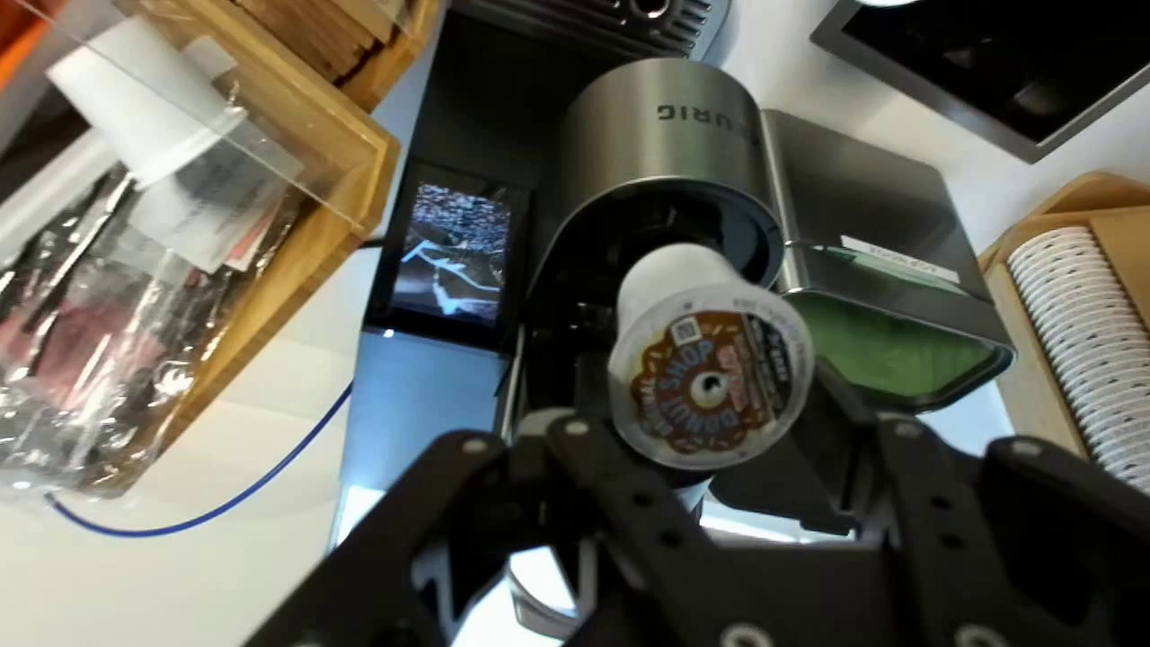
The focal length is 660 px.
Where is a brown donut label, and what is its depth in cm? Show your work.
Pixel: (712, 380)
Opposite edges: (630, 387), (791, 376)
Size in the image = √((791 - 630)² + (387 - 376)²) = 161 px
True size ≈ 3.9 cm
Distance = focal length × true size / size in the image = 660 × 3.9 / 161 = 16.0 cm
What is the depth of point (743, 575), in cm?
7.9
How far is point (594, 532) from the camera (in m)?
0.100
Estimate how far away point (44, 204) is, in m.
0.258
